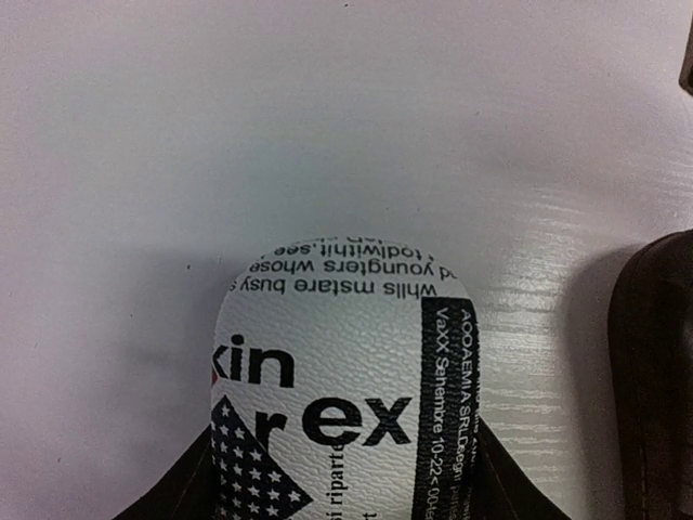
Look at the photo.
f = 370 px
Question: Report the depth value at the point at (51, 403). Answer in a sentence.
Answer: It's roughly 4.4 in from the lens.

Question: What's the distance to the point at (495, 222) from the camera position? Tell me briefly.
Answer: 4.2 in.

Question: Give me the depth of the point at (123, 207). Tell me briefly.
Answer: 4.8 in or so.

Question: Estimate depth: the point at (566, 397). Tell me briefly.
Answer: About 3.8 in from the camera.

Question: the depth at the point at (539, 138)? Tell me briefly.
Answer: Close to 4.4 in.

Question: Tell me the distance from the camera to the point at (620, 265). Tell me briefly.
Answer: 3.9 in.

